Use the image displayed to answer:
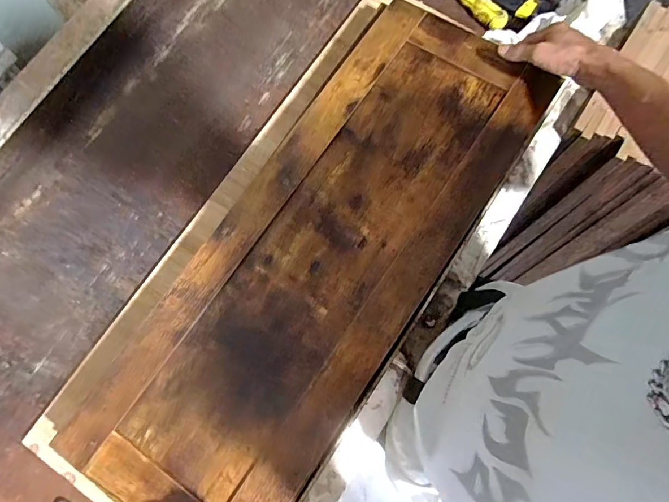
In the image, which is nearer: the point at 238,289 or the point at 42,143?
the point at 238,289

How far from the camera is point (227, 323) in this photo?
57.8 cm

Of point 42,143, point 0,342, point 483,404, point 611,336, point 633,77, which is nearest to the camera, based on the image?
point 611,336

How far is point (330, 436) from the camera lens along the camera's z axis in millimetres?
531

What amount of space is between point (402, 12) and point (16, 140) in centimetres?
68.4

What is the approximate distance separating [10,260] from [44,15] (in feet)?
2.512

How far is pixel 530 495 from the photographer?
0.236 meters

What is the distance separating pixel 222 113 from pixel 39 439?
1.983 ft

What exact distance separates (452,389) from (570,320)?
0.405ft

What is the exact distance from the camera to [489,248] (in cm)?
71.9

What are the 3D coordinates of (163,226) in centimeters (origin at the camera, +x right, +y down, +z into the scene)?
(-29.2, -3.9, 70.9)

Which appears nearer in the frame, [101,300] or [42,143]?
[101,300]

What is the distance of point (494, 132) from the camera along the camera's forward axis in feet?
2.238

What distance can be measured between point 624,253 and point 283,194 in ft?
1.433

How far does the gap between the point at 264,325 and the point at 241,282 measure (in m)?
0.070

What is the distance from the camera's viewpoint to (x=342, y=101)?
68.9cm

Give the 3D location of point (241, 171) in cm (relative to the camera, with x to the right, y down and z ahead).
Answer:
(-16.2, -13.5, 73.4)

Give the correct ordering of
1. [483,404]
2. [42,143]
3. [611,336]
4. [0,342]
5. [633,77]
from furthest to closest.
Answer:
[42,143] → [0,342] → [633,77] → [483,404] → [611,336]

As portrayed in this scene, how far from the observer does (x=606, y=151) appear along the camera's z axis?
0.771 meters

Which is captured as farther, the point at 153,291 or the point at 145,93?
the point at 145,93

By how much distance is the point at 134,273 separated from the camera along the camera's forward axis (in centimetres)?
68.5

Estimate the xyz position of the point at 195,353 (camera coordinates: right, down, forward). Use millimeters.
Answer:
(-191, 141, 564)

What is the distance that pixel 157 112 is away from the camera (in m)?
0.755
